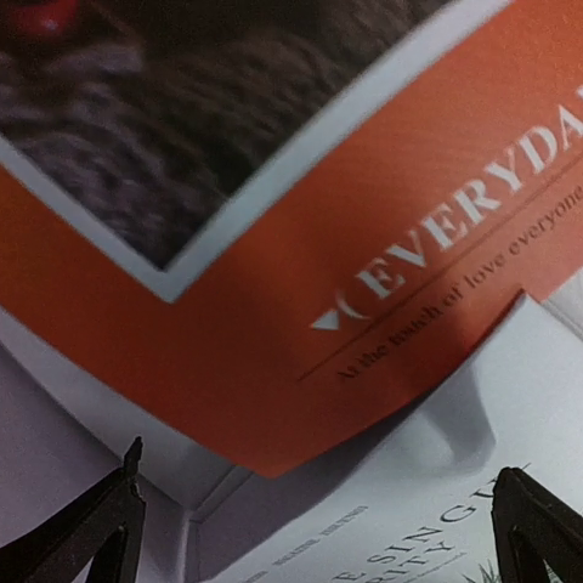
To drag a selection box from the center of the orange book seen at <269, 224> to the center of the white plant-cover book seen at <394, 510> in top-origin pixel coordinates, would the y displacement be negative or positive?
Options: positive | negative
Answer: positive
At a constant speed, which of the white plant-cover book seen at <394, 510> or the orange book seen at <269, 224> would the camera reach later if heading straight for it?
Options: the white plant-cover book | the orange book
Answer: the white plant-cover book
Sweeping your gaze from the left side of the picture, which of the white plant-cover book seen at <394, 510> or the orange book seen at <269, 224> would you notice later?
Options: the orange book | the white plant-cover book
Answer: the white plant-cover book
If the white plant-cover book seen at <394, 510> is towed to the left on screen, is it being pulled toward the orange book seen at <269, 224>?
Options: no | yes
Answer: yes
Suppose the white plant-cover book seen at <394, 510> and the orange book seen at <269, 224> traded spots. Would the white plant-cover book seen at <394, 510> then be farther from the camera than the orange book seen at <269, 224>?
Options: yes | no
Answer: no
